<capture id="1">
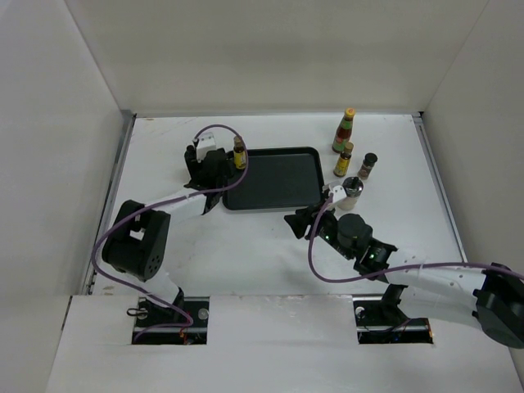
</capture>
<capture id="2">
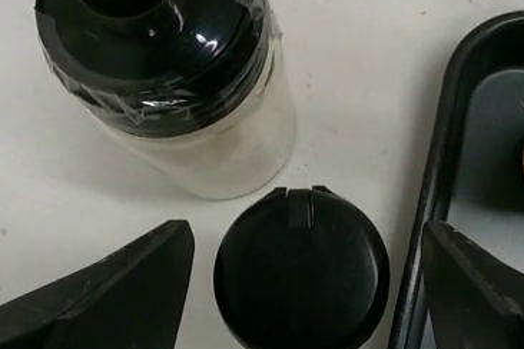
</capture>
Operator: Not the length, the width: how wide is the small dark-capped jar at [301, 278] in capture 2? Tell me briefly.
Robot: Probably around 4.1 cm.
